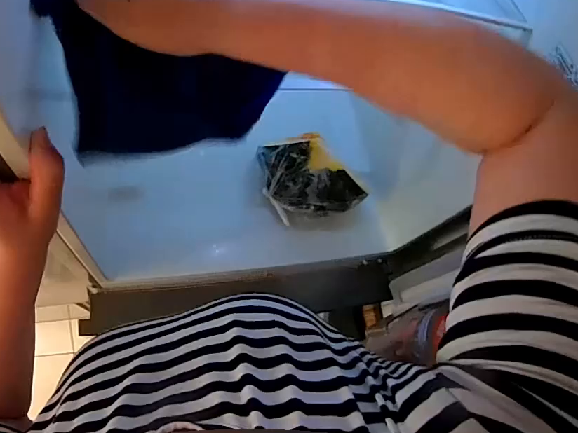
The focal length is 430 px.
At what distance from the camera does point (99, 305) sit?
60.6 centimetres

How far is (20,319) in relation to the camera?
11.00 inches

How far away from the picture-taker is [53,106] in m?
0.231

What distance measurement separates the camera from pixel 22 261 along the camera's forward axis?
258mm

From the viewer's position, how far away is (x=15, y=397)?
0.954ft
